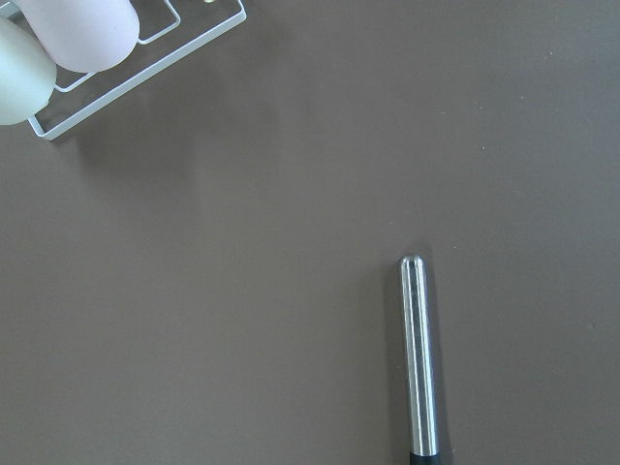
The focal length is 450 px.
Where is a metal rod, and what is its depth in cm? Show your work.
Location: (424, 445)
Edges: (407, 357), (430, 355)
Size in pixels = sqrt((430 - 407)**2 + (357 - 355)**2) = 23 px
Actual size ~ 2.0 cm
Depth = focal length * actual size / size in pixels = 450 * 2.0 / 23 = 39.1 cm
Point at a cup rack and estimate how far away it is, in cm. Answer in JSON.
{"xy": [177, 26], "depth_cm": 43.3}
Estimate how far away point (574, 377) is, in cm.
40.7
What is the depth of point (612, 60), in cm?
41.5
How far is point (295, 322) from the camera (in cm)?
42.0
